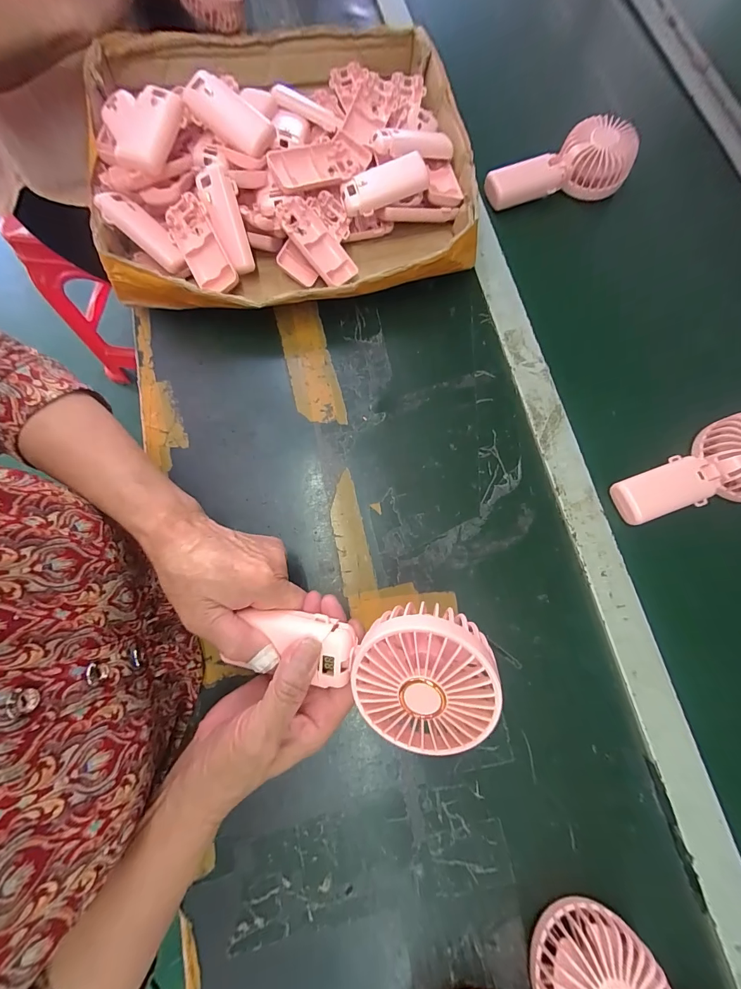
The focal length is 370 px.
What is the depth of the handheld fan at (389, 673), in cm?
24.3
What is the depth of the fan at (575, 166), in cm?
45.2
